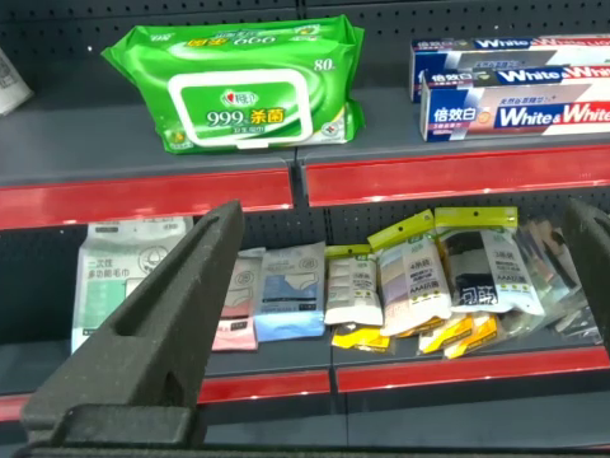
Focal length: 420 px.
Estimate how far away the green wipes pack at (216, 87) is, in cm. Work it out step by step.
Actual size ≈ 18.2 cm
Edge pixels: (141, 91), (351, 80)
Apparent size = √((351 − 141)² + (91 − 80)²) = 210 px
Depth = focal length × actual size ÷ apparent size = 420 × 18.2 ÷ 210 = 36.4 cm
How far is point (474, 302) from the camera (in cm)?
64.9
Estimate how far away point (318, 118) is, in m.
0.386
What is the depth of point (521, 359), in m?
0.682
